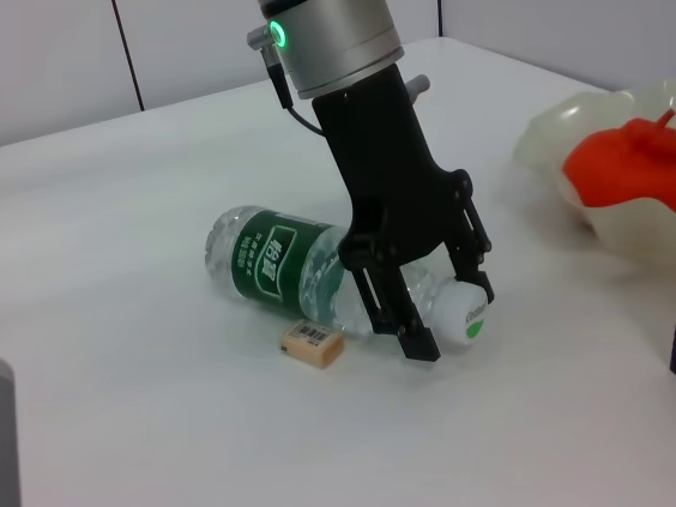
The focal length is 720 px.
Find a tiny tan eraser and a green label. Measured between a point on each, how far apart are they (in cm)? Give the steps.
Tiny tan eraser: at (314, 344), depth ≈ 41.3 cm
Green label: at (275, 242), depth ≈ 43.5 cm
Offset in the image plane ≈ 6.2 cm
Depth offset = 43.5 - 41.3 = 2.2 cm
Total distance = √(offset in the image plane² + depth offset²) = √(6.2² + 2.2²) = 6.6 cm
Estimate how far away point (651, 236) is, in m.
0.43
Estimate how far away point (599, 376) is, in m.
0.38
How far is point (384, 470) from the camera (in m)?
0.34
